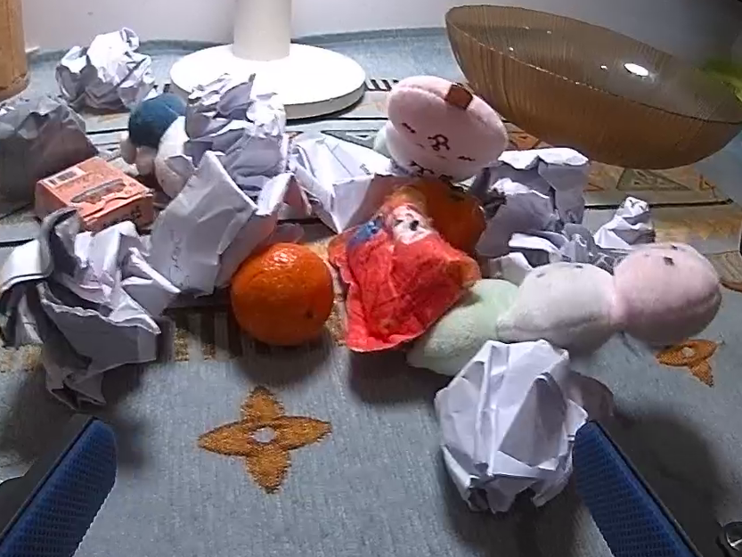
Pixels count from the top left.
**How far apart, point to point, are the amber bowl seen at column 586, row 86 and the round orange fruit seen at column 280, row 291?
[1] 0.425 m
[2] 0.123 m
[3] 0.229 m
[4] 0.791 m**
[3]

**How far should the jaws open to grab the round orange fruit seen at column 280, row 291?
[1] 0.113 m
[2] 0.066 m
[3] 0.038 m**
[3]

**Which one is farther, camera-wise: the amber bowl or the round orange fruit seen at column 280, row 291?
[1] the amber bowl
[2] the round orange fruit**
[1]

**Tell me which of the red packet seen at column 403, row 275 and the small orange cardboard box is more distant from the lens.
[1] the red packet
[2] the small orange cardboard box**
[2]

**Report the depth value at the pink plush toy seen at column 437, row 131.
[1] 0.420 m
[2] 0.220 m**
[2]

